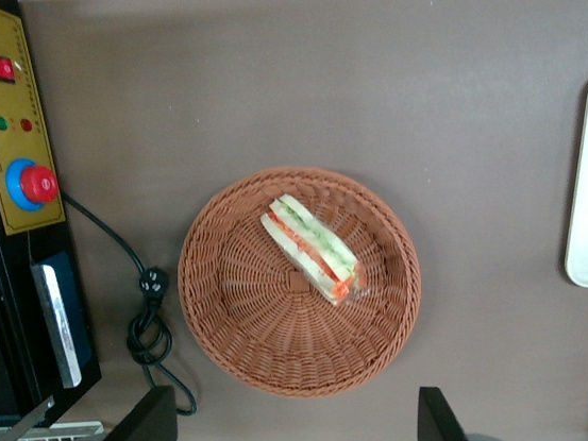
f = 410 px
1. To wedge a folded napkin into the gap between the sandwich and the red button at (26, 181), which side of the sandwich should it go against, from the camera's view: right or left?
left
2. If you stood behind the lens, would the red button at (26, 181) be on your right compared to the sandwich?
no
